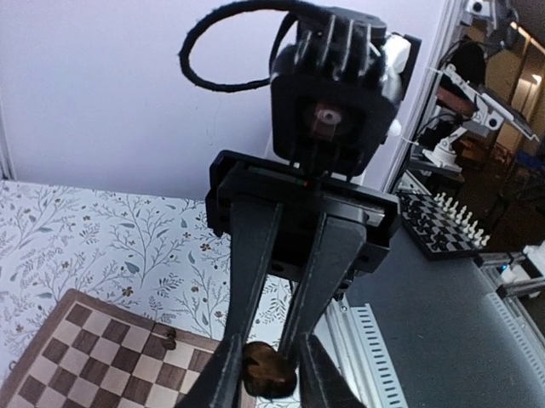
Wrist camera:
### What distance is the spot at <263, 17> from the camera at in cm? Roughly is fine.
48 centimetres

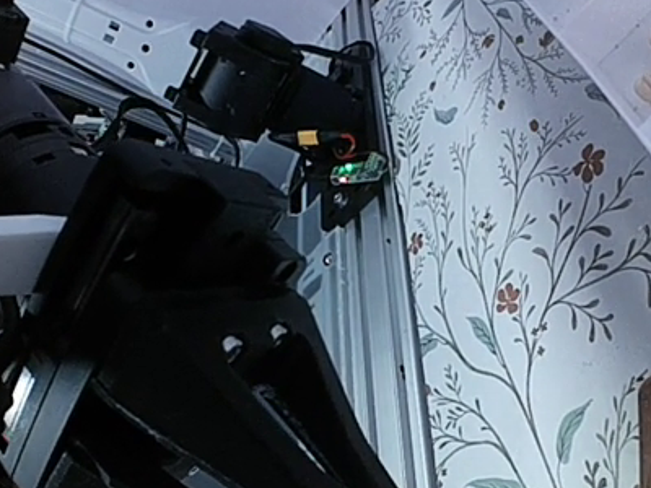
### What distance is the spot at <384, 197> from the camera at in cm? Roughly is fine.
39 centimetres

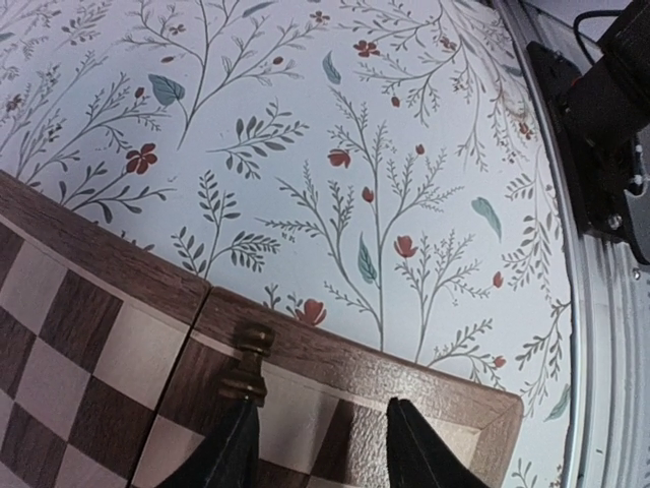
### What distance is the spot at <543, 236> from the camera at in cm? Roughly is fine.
19 centimetres

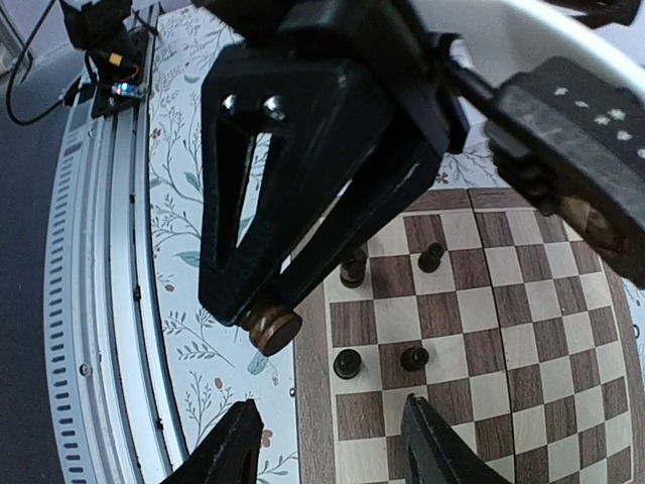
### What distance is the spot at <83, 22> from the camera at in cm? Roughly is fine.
27 centimetres

